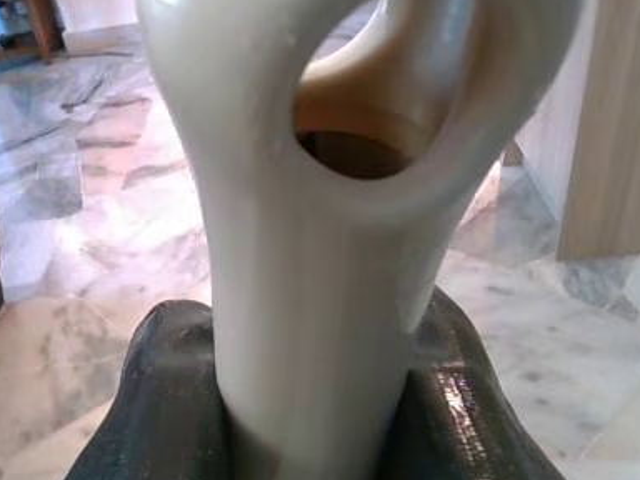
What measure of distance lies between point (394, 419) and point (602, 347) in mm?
1177

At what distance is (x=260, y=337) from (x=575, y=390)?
111.7cm

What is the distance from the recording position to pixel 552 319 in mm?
1222

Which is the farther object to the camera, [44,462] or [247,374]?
[44,462]

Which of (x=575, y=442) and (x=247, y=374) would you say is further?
(x=575, y=442)

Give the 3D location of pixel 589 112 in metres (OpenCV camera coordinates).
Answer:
(0.429, -0.202, 1.175)

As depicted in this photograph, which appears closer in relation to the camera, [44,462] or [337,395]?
[337,395]

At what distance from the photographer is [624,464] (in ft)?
3.177

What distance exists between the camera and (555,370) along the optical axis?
1.120 m

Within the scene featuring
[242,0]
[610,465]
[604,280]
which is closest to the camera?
[242,0]

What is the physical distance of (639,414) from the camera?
3.401 feet

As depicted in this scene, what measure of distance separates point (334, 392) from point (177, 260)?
1469 mm

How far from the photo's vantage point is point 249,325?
64 millimetres

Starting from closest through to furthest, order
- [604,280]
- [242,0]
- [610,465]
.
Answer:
[242,0], [610,465], [604,280]

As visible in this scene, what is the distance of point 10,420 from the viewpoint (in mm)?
1144

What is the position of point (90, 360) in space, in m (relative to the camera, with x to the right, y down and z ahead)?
(-0.439, 0.231, 1.256)

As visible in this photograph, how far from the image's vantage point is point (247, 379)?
67 mm

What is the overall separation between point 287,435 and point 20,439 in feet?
3.936

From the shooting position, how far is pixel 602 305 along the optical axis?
1.238m

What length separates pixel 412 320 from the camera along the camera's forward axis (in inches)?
2.63

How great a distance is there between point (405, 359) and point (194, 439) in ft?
0.076

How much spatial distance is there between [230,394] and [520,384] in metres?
1.102

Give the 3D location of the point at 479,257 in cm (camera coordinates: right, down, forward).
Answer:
(30.9, 3.7, 138.9)
